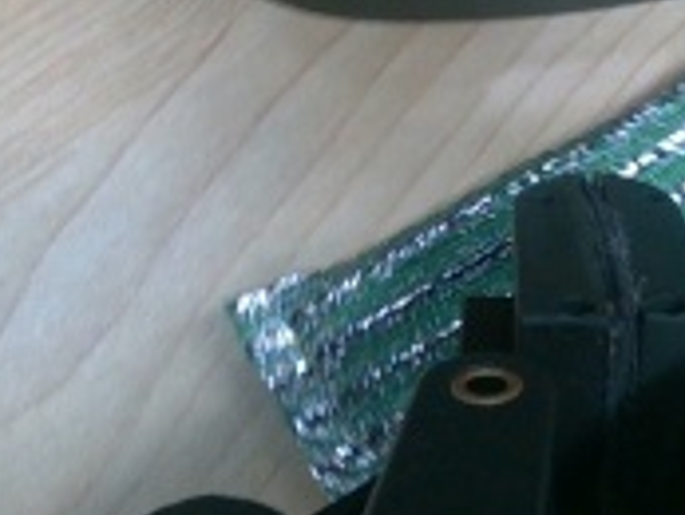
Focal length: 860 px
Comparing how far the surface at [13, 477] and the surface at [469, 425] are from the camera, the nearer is the surface at [469, 425].
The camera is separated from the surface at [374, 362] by 12.2 centimeters.
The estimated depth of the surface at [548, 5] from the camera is 13.0 centimeters.
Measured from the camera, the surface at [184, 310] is 12.8 centimeters away.
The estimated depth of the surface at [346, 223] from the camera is 12.8 centimeters.
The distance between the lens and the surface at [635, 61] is 13.0 centimeters.
